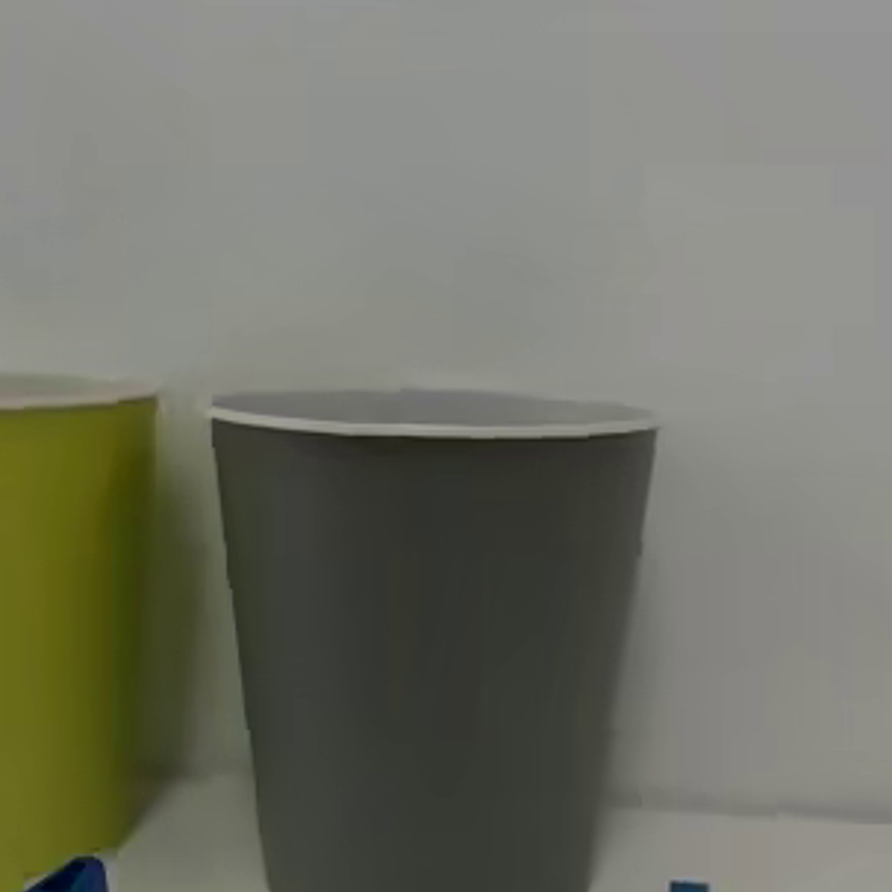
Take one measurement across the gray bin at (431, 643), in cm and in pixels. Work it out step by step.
Real size ≈ 16.2 cm
Opposite edges: (242, 674), (616, 674)
Apparent size = 616 - 242 = 374 px
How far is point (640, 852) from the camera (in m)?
0.603
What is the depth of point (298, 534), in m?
0.447
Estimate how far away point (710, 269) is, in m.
0.588
